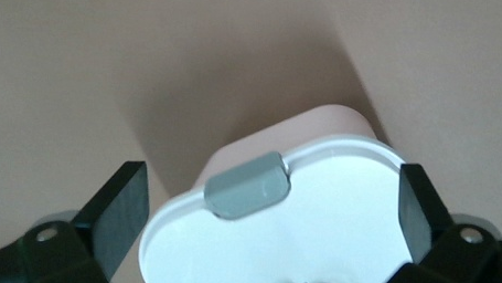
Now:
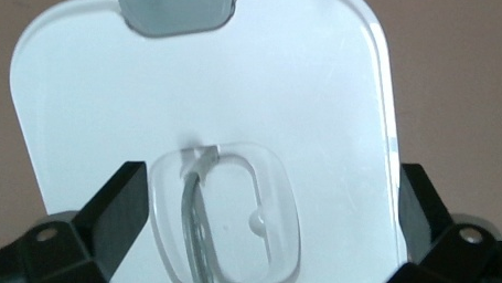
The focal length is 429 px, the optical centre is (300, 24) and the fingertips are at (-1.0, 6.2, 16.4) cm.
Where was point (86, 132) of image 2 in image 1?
out of view
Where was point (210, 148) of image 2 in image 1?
out of view
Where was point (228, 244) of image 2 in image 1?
out of view
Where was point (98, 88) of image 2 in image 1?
[207, 264]
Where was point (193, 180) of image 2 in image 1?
out of view
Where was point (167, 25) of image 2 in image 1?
[245, 208]
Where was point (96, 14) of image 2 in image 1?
[192, 214]
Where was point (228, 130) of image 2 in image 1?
[309, 270]
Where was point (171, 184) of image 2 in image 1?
out of view
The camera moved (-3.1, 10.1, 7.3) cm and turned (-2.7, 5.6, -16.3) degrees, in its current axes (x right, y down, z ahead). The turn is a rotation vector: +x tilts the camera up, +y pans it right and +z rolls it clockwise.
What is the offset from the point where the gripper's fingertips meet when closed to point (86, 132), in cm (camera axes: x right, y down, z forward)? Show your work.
Same point in image 1: out of view, so can't triangulate
Estimated depth ≈ 26.8 cm
Right of the camera = (x − centre x) × depth ÷ focal length = (86 − 300) × 26.8 ÷ 429 = -13.4 cm
Down from the camera = (y − centre y) × depth ÷ focal length = (132 − 24) × 26.8 ÷ 429 = 6.7 cm
From the fingertips = (right, down, depth) − fingertips = (-13.4, 6.7, 26.8) − (-1.0, 6.2, 16.4) = (-12.4, 0.5, 10.4) cm
Would the fingertips close on that exact spot? no
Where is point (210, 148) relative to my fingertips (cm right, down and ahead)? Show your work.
Same point in image 1: out of view, so can't triangulate
Estimated depth ≈ 27.4 cm
Right of the camera = (x − centre x) × depth ÷ focal length = (210 − 300) × 27.4 ÷ 429 = -5.7 cm
Down from the camera = (y − centre y) × depth ÷ focal length = (148 − 24) × 27.4 ÷ 429 = 7.9 cm
From the fingertips = (right, down, depth) − fingertips = (-5.7, 7.9, 27.4) − (-1.0, 6.2, 16.4) = (-4.7, 1.7, 11.0) cm
Would the fingertips close on that exact spot? no
